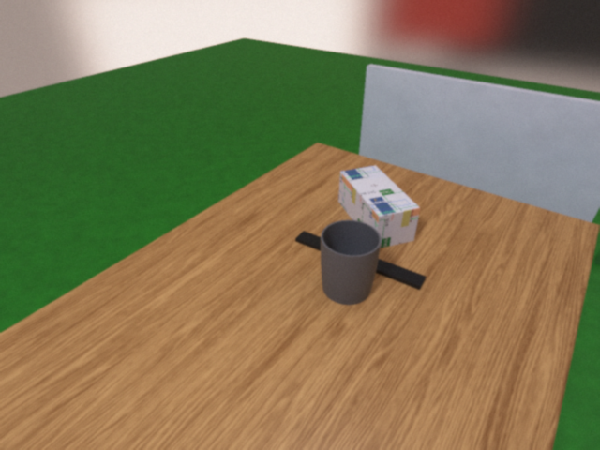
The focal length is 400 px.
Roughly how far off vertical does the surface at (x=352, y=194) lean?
about 1 deg
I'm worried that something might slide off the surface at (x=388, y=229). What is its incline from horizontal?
about 90 deg
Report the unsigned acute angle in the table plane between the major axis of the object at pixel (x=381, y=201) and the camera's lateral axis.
about 72 deg
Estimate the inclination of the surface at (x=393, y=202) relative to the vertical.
about 90 deg
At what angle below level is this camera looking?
about 36 deg
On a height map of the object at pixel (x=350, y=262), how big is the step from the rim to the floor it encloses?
about 3 inches
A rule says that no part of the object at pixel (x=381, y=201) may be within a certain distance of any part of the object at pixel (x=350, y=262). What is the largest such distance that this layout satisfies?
about 2 inches
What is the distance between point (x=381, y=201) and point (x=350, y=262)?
about 6 inches
